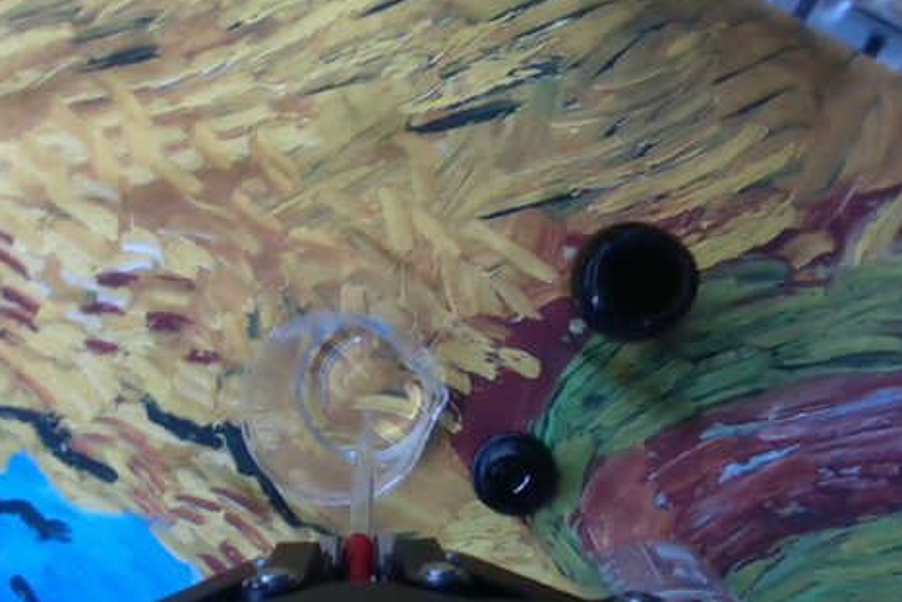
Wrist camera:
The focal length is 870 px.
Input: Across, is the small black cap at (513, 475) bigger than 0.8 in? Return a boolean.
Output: True
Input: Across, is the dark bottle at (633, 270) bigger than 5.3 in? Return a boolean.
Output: False
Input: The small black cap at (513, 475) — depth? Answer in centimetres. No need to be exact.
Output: About 46 cm.
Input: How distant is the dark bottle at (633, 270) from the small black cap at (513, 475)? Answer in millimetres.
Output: About 138 mm.
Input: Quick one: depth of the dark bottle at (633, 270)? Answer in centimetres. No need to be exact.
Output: About 37 cm.
